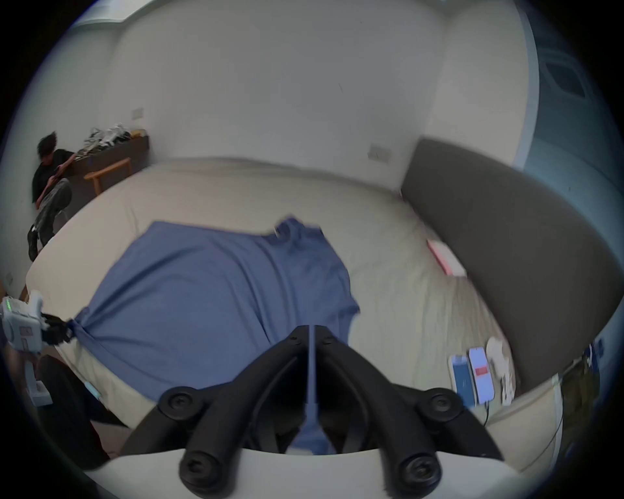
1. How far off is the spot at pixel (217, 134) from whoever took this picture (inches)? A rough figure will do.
44 in.
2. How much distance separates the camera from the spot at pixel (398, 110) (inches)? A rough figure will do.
38 in.
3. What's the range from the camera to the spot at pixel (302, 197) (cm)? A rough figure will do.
85 cm.
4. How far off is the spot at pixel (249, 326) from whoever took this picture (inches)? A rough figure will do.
13 in.
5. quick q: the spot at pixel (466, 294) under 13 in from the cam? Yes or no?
No.
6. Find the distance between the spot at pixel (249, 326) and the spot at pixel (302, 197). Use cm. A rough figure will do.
66 cm.
